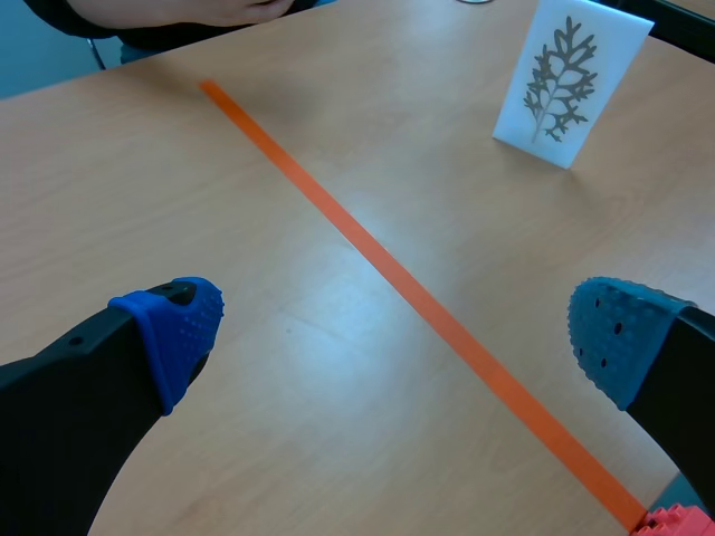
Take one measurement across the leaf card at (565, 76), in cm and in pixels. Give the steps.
True span ≈ 9.1 cm
Endpoints: (520, 56), (610, 96)
Apparent span = √((610 - 520)² + (96 - 56)²) = 98 px
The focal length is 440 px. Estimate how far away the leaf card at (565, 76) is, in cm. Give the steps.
Depth = focal length · true span / apparent span = 440 · 9.1 / 98 = 40.9 cm
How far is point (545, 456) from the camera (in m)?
0.29
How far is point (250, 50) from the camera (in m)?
0.59
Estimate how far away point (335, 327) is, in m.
0.35
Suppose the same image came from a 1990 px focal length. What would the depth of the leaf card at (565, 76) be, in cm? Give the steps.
Depth = focal length · true span / apparent span = 1990 · 9.1 / 98 = 184.8 cm
